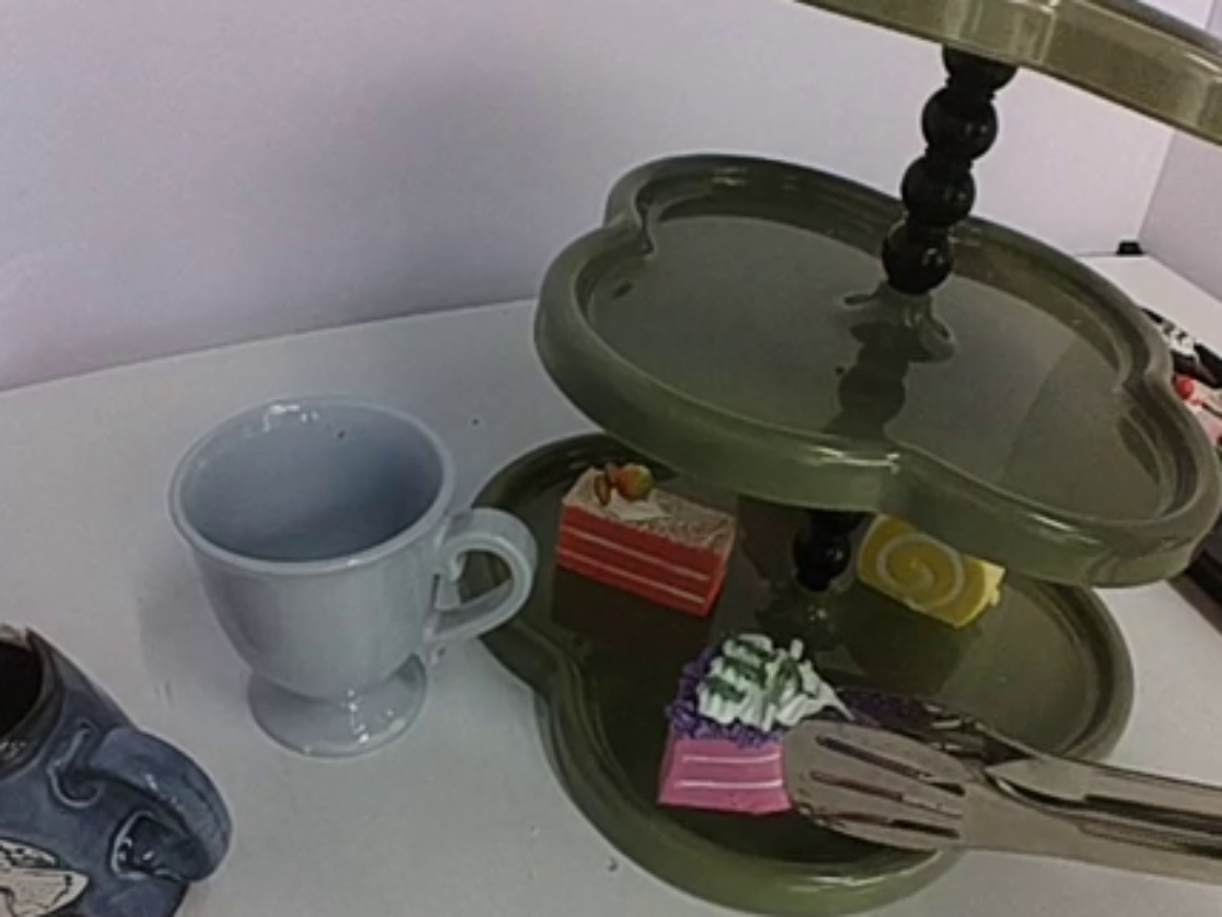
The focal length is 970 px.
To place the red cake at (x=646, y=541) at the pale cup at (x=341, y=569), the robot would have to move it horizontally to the left in the image.
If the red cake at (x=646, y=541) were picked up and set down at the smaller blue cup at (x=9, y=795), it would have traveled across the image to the left.
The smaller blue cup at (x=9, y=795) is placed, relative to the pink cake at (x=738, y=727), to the left in this shot.
